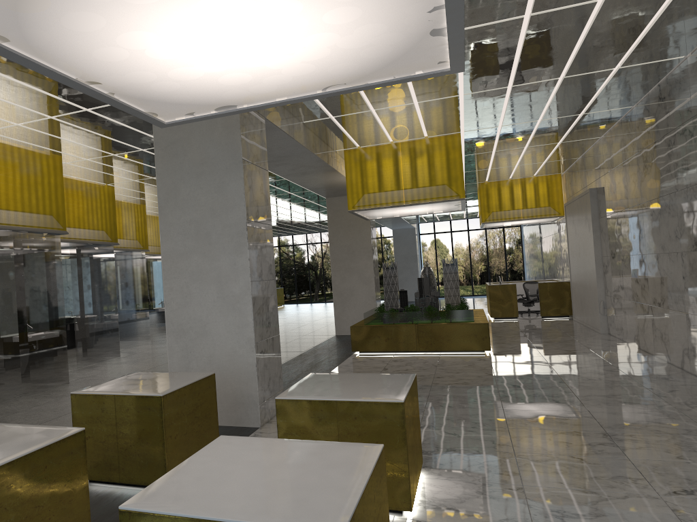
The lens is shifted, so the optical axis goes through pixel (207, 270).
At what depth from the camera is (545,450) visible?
290 inches

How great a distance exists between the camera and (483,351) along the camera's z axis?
15.8 m

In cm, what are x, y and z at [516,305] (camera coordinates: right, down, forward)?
(1290, 149, 2427)

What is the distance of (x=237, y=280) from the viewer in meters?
9.51

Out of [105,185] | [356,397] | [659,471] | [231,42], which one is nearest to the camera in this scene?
[231,42]

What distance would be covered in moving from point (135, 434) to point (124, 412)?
287 millimetres

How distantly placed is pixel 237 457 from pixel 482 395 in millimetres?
8229

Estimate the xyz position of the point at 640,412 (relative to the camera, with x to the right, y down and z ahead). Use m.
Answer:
(6.60, 2.17, 8.86)

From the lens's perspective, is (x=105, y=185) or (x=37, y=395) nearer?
(x=37, y=395)

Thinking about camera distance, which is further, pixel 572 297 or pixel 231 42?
pixel 572 297

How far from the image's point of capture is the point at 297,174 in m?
16.9

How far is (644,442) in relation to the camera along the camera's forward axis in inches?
292

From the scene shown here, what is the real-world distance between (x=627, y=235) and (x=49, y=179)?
14974 millimetres

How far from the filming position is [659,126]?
478 inches

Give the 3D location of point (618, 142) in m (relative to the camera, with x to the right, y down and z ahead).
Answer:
(10.85, -3.36, 15.31)

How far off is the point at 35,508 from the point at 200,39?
150 inches

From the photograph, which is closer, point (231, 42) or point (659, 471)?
point (231, 42)

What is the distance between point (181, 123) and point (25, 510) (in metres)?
4.03

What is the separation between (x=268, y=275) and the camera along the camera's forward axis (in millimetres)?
10279

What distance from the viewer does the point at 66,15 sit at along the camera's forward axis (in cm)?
368

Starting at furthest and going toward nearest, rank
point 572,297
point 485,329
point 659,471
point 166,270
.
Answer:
1. point 572,297
2. point 485,329
3. point 166,270
4. point 659,471

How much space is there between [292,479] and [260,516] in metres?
0.58

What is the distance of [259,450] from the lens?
424 centimetres
